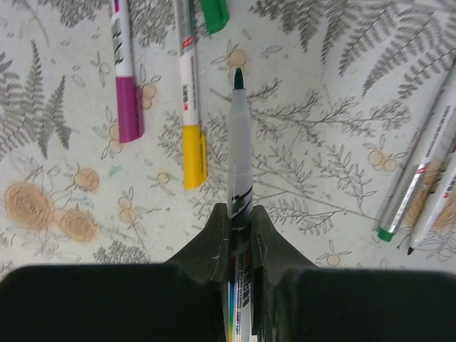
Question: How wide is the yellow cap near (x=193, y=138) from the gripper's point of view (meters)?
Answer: 0.015 m.

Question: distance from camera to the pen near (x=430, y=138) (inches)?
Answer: 7.0 in.

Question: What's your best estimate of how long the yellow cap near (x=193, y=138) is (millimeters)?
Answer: 40 mm.

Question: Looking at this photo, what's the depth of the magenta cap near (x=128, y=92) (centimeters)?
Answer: 19.0 cm.

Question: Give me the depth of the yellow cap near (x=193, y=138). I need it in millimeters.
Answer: 193 mm.

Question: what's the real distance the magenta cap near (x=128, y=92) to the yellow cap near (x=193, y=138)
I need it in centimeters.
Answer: 4.9 cm.

